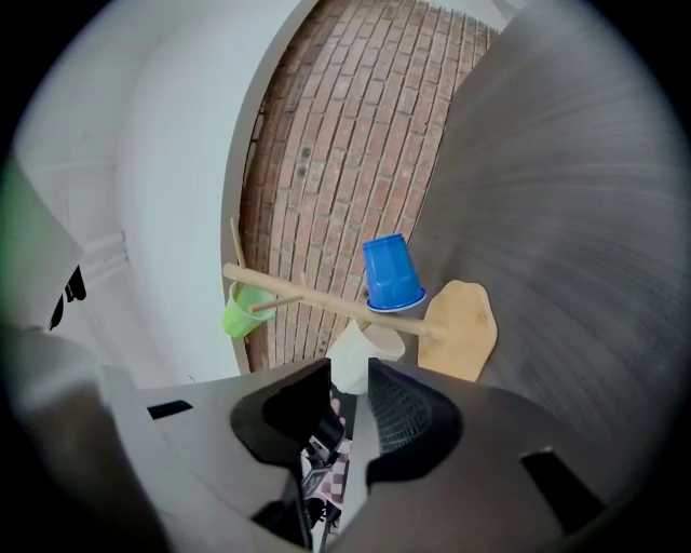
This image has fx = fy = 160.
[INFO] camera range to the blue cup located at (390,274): 6.7 inches
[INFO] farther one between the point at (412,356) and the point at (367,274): the point at (412,356)
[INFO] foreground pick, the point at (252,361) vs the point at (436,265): the point at (436,265)
